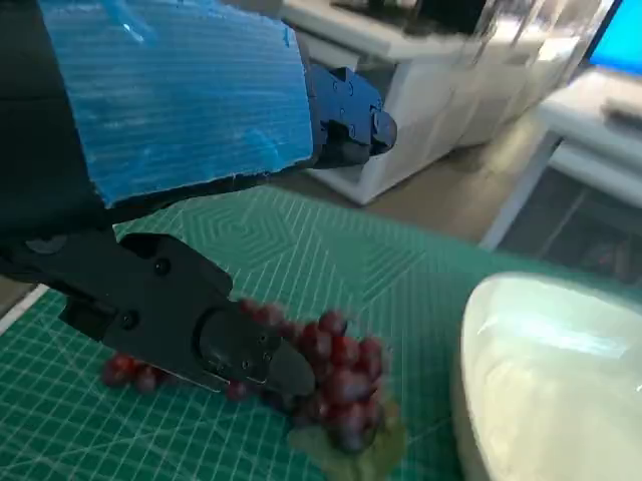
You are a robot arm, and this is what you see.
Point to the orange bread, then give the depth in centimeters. orange bread not visible
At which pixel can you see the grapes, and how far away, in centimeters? column 331, row 381, 21 centimeters
